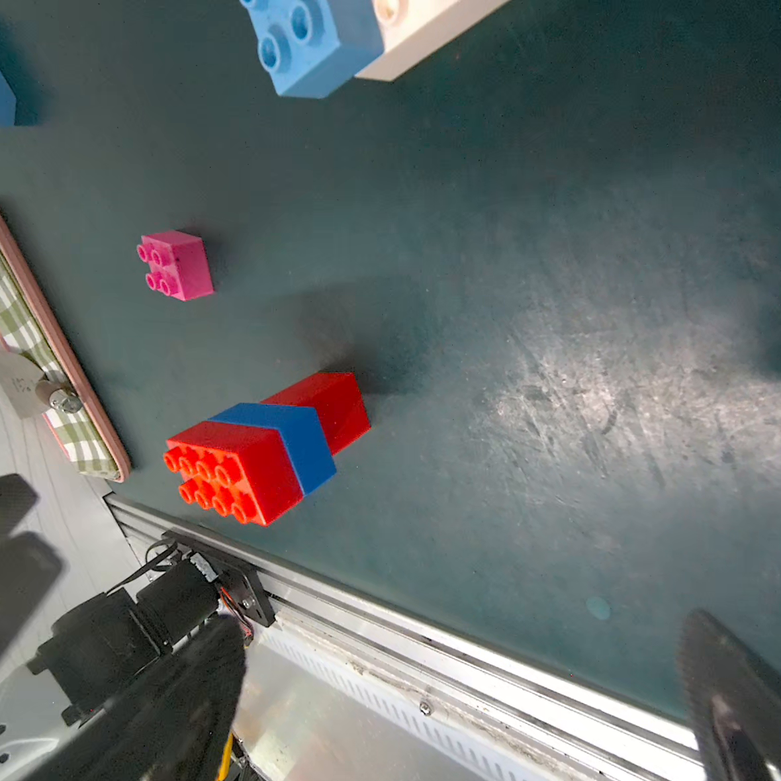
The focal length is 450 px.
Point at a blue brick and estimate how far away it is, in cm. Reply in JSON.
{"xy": [318, 37], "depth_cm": 12.5}
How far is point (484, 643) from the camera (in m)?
0.26
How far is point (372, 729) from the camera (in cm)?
40.5
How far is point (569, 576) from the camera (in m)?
0.20
